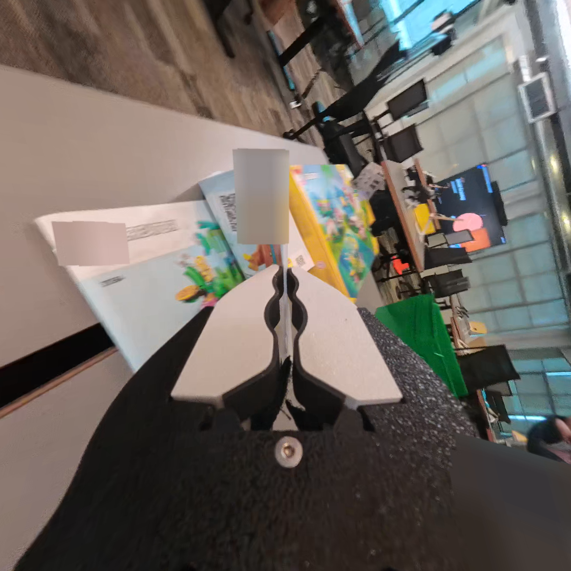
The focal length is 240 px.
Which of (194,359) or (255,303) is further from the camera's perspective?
(255,303)

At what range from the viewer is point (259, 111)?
1894 mm

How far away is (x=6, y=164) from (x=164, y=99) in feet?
4.571

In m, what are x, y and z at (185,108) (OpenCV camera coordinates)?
(-0.525, -0.925, 1.254)

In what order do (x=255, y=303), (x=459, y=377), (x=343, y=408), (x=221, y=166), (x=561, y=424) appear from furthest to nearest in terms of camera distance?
(x=459, y=377) > (x=561, y=424) > (x=221, y=166) > (x=255, y=303) > (x=343, y=408)

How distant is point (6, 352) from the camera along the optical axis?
11.4 centimetres

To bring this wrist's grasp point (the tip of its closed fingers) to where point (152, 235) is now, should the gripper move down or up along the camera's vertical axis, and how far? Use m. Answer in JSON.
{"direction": "up", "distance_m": 0.029}

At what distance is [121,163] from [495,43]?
793.1cm

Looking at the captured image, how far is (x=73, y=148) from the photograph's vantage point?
159mm

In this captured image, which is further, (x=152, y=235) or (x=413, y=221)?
(x=413, y=221)

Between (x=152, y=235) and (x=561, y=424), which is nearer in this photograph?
(x=152, y=235)

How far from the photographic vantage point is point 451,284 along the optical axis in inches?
152.46

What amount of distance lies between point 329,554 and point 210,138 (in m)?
0.327

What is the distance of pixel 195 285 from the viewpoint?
199 mm

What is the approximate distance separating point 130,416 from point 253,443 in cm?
3.3

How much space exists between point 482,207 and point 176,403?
6.405m

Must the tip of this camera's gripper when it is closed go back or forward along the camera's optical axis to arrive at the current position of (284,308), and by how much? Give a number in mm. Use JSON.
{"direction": "forward", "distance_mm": 49}

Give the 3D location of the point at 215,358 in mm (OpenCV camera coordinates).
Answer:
(-22, 22, 74)

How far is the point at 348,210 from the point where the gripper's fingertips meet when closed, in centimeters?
31.3

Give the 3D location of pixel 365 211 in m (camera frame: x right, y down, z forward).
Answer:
(0.164, -0.151, 0.489)

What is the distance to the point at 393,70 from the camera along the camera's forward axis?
125.7cm

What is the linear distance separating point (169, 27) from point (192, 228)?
1839 mm

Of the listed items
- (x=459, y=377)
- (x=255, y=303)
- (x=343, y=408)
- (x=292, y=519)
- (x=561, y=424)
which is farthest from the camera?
(x=459, y=377)

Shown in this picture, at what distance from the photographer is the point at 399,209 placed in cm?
151.8

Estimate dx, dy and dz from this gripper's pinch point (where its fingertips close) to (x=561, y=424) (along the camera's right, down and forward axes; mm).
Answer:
(459, 242, 256)

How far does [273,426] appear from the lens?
9.34 inches

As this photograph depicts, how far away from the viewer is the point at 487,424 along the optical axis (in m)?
2.288
